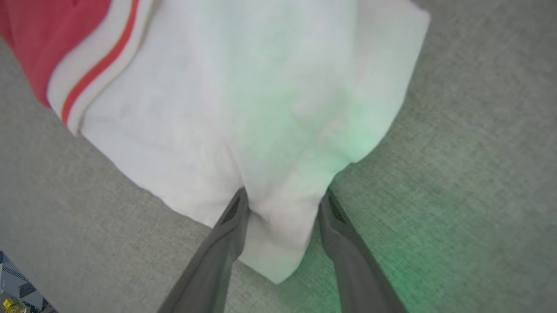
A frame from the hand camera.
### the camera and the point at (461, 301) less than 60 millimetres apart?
Nope.

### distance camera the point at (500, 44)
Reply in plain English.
The point at (500, 44) sits 82 millimetres from the camera.

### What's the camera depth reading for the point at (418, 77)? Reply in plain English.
The point at (418, 77) is at a depth of 83 millimetres.

